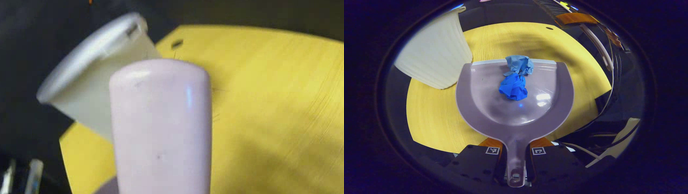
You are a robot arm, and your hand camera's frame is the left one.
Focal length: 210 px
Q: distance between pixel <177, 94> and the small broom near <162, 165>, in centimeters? About 2.9 centimeters.
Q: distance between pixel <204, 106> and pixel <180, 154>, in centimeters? About 2.2 centimeters.
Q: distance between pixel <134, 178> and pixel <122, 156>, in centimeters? About 1.0 centimeters.
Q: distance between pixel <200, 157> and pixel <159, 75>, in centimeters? About 3.7 centimeters.
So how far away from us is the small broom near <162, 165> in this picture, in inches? About 2.8 inches.
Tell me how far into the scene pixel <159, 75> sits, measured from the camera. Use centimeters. About 7.3 centimeters.
